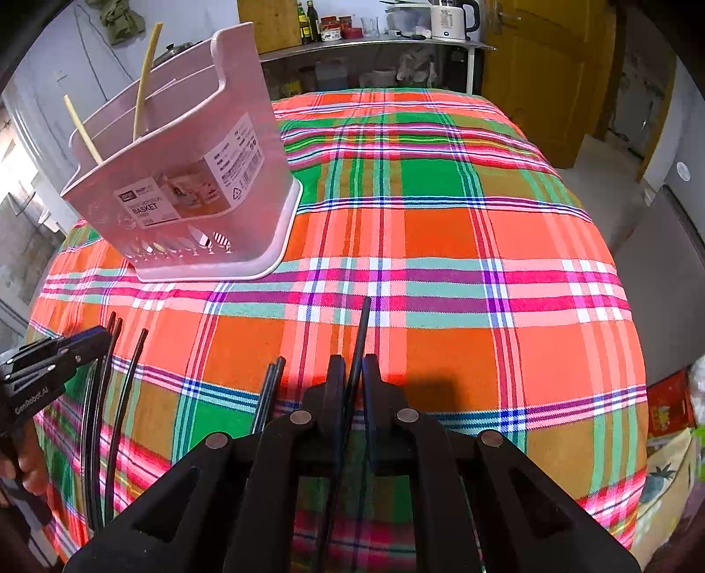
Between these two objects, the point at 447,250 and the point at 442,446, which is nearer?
the point at 442,446

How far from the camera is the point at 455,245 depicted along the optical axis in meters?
0.150

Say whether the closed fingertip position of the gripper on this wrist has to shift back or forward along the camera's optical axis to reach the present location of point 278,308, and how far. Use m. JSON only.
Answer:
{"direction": "forward", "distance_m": 0.019}

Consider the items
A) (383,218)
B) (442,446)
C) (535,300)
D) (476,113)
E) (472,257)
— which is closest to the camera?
(442,446)

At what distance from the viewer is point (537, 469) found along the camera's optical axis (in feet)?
0.160

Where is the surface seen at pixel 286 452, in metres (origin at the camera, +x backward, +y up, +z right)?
(-0.062, -0.042, -0.017)

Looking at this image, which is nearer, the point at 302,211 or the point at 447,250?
the point at 447,250

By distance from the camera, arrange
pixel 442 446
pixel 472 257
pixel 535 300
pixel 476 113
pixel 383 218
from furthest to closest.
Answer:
pixel 476 113 → pixel 383 218 → pixel 472 257 → pixel 535 300 → pixel 442 446

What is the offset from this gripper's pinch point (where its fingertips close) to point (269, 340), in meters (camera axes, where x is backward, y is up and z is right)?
(-0.010, 0.012, -0.044)

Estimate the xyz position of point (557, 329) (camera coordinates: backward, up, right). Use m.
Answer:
(-0.112, -0.018, 0.109)

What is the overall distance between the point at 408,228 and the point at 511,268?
68mm

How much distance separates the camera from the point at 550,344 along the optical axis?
0.109m

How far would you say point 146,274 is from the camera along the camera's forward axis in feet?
0.580

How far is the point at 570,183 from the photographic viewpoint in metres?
1.190

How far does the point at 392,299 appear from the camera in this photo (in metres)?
0.140

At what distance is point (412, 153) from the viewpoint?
195 millimetres

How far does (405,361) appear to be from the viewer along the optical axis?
0.401 ft

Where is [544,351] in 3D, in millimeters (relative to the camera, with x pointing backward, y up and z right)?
(-108, -28, 97)

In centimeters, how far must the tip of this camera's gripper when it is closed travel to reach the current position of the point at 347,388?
1.1

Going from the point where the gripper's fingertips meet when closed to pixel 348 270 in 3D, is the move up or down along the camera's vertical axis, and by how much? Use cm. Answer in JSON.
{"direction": "up", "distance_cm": 5.1}

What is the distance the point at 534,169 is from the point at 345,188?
0.542 ft

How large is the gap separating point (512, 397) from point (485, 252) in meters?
0.083

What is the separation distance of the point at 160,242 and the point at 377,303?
14.4 centimetres

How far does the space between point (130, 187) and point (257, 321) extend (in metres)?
0.106

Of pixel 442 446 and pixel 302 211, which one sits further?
pixel 302 211

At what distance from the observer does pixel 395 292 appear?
0.142 m

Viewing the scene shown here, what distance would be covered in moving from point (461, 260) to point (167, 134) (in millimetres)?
159
